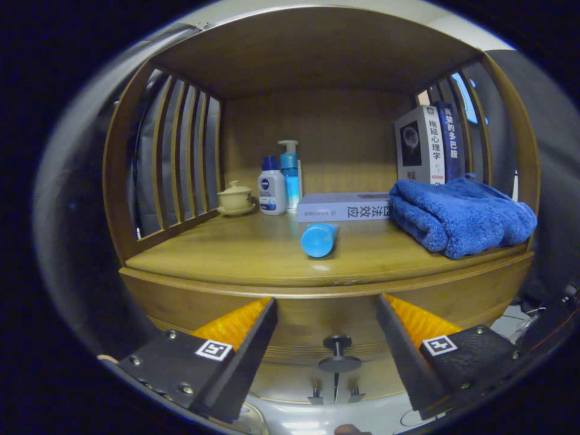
The surface at x=205, y=230 and the surface at x=403, y=345 are 344 mm apart.
Comparing the surface at x=473, y=196 and the surface at x=306, y=103, the smaller distance from the camera belongs to the surface at x=473, y=196.
The surface at x=415, y=287 sits deeper in the scene than the surface at x=403, y=345, by 59 mm.
